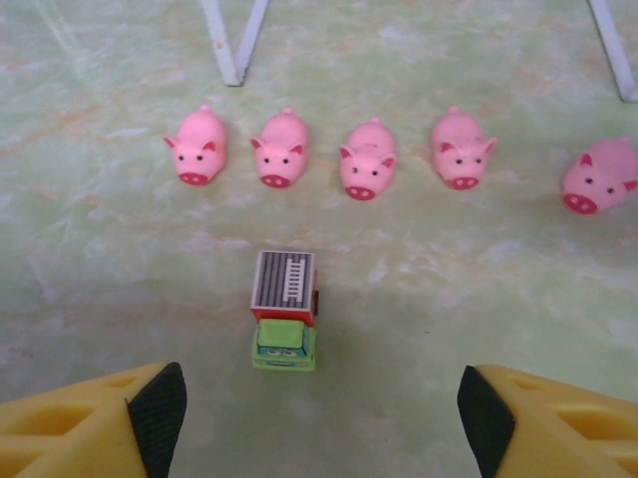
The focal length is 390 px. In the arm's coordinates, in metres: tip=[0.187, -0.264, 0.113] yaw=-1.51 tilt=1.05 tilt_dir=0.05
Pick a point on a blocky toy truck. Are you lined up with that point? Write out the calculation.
Blocky toy truck: pixel (284, 324)
Spot straight below the gripper: (321, 413)
Offset right in the image ~ -0.017 m
Offset up in the image ~ 0.032 m
Image right, in the arm's axes = (cos(yaw), sin(yaw)) = (cos(-1.51), sin(-1.51)) = (0.061, -0.998)
Image up, in the arm's axes = (-sin(yaw), cos(yaw)) = (0.998, 0.061)
Move = offset right * image right + offset up * image up = -0.017 * (0.061, -0.998) + 0.032 * (0.998, 0.061) = (0.031, 0.019) m
Target = tip + move = (0.187, -0.264) + (0.031, 0.019) = (0.218, -0.245) m
Length of the move = sqrt(0.031**2 + 0.019**2) = 0.036 m
Lined up (within 0.02 m)? 0.036 >= 0.02, so no
